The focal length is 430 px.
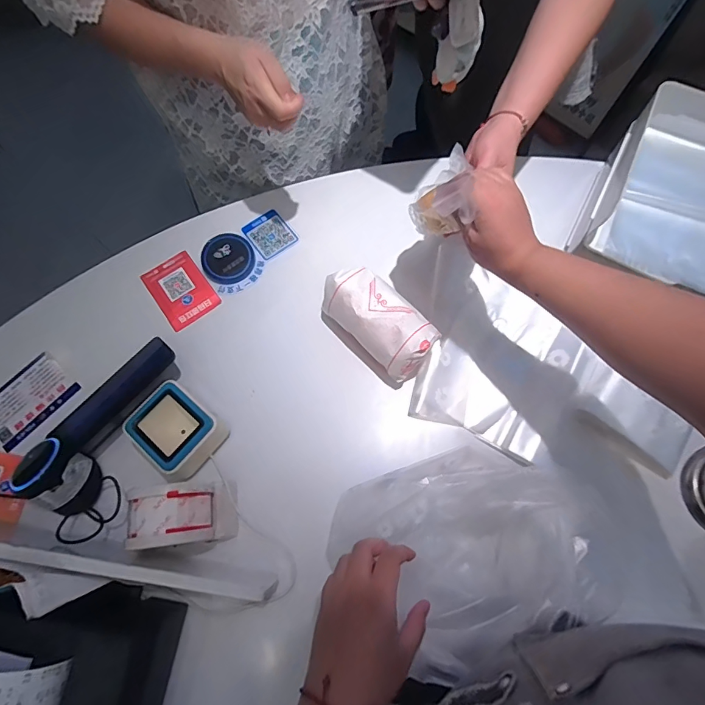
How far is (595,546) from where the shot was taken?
50.1 centimetres

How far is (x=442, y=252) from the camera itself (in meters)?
0.628

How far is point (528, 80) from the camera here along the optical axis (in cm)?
49.8

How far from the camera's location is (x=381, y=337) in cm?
53.8

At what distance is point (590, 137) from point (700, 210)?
3.789ft

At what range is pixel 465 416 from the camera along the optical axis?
0.565m

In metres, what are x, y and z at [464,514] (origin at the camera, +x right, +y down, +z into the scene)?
(0.112, 0.162, 0.425)

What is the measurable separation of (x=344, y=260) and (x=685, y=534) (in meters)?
0.567

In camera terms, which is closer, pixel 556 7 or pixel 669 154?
pixel 556 7

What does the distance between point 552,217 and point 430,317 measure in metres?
0.272

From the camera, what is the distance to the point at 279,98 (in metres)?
0.484

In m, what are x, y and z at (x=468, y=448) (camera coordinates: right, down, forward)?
(0.152, 0.126, 0.556)

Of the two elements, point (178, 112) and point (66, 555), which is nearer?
point (66, 555)

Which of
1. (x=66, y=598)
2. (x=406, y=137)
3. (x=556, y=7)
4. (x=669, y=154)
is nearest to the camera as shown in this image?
(x=66, y=598)

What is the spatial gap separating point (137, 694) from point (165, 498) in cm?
17.2

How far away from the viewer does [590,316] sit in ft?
1.242

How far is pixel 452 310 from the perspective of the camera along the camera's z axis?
612 mm

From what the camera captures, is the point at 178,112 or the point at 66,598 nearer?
the point at 66,598

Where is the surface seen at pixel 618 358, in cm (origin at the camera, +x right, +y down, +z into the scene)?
(23.2, 0.6, 37.2)

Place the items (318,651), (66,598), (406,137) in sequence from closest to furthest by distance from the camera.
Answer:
(318,651)
(66,598)
(406,137)

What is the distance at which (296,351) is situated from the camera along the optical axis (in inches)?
24.45

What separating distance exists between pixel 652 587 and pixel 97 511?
2.195 feet

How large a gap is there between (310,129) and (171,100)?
208 mm
